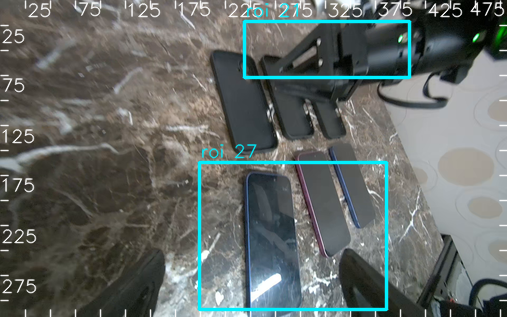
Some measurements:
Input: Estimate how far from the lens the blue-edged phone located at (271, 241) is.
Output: 212 mm.
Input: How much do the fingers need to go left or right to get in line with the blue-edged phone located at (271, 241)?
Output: Right: 26 mm.
